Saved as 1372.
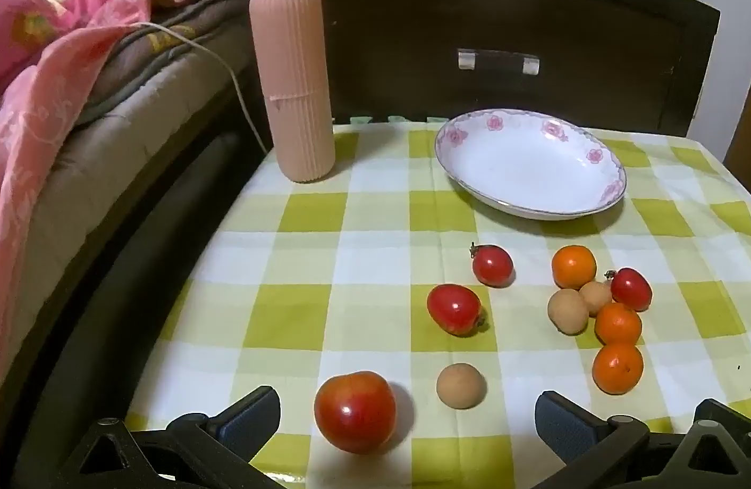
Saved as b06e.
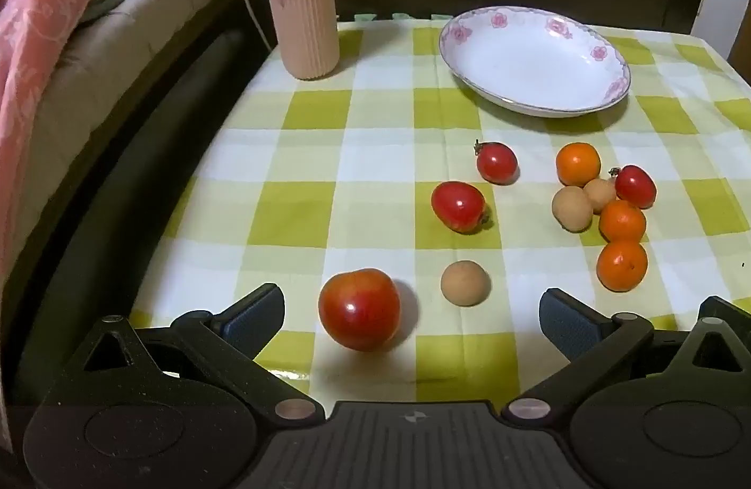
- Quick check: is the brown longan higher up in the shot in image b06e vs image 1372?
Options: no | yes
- yes
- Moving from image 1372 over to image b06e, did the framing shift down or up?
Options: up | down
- down
